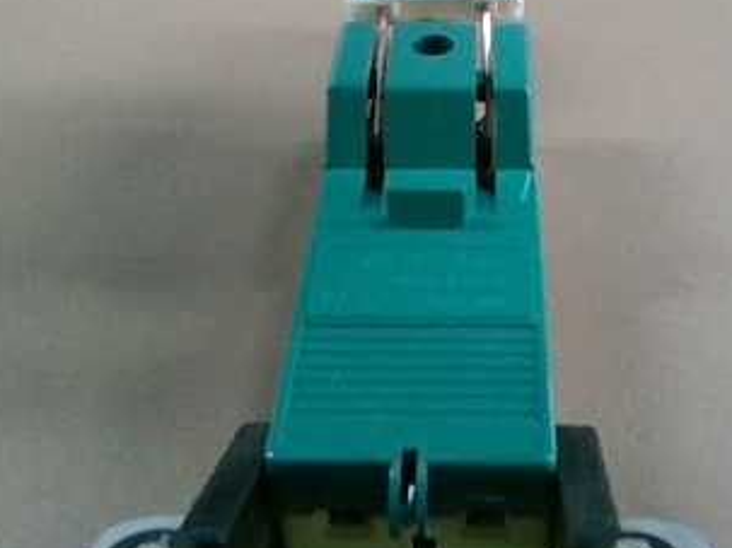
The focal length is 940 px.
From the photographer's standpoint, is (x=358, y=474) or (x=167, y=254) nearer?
(x=358, y=474)

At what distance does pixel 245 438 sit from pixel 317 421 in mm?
19

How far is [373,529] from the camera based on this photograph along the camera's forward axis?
0.15m

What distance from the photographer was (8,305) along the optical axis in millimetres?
211

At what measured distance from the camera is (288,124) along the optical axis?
256 mm

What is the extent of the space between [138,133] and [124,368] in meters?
0.08

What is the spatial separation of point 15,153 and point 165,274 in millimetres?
67

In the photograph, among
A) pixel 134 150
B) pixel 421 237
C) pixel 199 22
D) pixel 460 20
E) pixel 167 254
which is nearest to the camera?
pixel 421 237

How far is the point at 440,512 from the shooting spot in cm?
14.5

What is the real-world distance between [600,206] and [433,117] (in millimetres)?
63

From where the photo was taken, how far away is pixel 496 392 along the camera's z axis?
147 millimetres

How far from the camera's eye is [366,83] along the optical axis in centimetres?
18.3

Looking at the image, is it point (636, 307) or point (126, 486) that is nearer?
point (126, 486)

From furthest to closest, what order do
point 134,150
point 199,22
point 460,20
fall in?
point 199,22 → point 134,150 → point 460,20

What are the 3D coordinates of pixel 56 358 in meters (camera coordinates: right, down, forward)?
(-0.061, 0.016, 0.199)

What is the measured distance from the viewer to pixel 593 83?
10.39 inches

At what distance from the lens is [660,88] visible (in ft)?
0.86

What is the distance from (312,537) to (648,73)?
17.9cm

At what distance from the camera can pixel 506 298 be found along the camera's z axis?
0.16m

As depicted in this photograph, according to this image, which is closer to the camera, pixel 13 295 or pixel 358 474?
pixel 358 474

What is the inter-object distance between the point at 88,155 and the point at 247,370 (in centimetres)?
8.9

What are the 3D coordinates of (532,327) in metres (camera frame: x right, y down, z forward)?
(0.028, 0.009, 0.156)

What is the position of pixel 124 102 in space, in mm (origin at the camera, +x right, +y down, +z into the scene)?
(-67, -48, 268)
